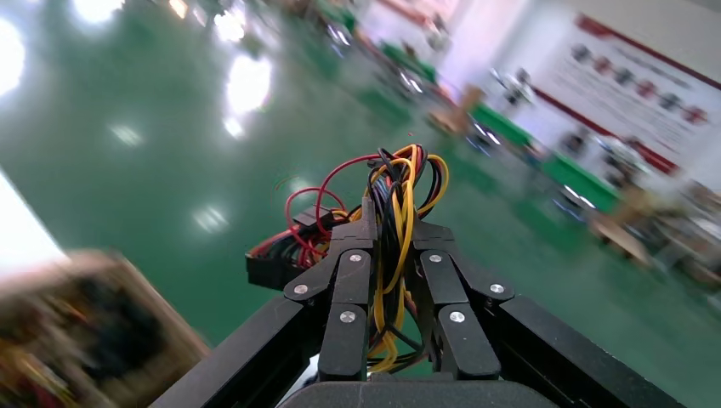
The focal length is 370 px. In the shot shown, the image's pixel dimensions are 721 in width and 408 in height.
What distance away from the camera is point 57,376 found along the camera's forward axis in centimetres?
38.3

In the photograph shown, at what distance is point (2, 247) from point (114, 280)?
1.211 ft

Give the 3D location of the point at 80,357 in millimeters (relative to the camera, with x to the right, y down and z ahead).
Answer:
(-311, 165, 404)

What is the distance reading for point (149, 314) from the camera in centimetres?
45.7

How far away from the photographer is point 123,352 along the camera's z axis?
1.414 ft

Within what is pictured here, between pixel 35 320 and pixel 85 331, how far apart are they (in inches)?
2.15

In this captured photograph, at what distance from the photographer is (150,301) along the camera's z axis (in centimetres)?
46.4

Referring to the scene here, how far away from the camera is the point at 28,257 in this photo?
652 millimetres

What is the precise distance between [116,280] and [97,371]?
106mm

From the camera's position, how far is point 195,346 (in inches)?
18.31

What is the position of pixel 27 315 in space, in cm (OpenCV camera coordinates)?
(-38.4, 12.4, 42.1)

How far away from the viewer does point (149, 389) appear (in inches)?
17.01

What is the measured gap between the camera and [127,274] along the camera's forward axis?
18.72 inches

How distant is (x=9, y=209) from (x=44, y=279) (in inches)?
15.98
